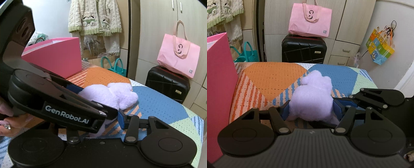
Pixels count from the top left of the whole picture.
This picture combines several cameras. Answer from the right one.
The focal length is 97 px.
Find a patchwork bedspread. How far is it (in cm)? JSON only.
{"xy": [271, 77], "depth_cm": 19.8}
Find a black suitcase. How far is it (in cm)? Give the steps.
Location: (304, 50)
Opposite edges: (281, 48), (327, 49)
Span in the image = sqrt((327 - 281)^2 + (49 - 48)^2) = 46 px
Physical span ≈ 34.5 cm
Distance = focal length * physical span / span in the image = 97 * 34.5 / 46 = 72.8 cm
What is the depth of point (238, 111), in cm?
12.6
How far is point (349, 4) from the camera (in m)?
0.624
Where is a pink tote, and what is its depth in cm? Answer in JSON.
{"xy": [310, 19], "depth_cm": 62.2}
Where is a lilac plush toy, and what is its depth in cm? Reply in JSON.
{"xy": [312, 95], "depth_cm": 12.9}
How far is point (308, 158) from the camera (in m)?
0.036
